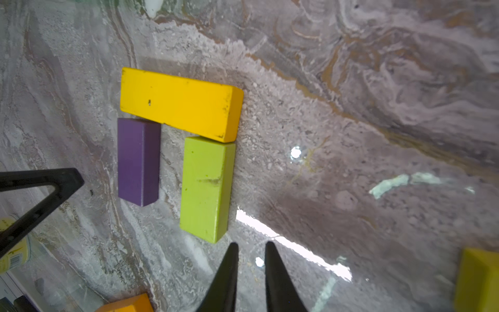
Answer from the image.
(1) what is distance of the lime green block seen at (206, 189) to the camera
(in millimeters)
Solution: ~109 millimeters.
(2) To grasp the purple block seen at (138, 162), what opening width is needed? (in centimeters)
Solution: ~3.3 centimeters.
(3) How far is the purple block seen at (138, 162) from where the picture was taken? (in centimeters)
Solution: ~13.0 centimeters.
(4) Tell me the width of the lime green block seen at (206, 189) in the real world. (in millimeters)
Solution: ~33 millimeters.
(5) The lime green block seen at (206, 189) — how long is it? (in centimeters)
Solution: ~6.1 centimeters.
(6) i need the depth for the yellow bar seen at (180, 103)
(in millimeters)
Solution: ~109 millimeters.
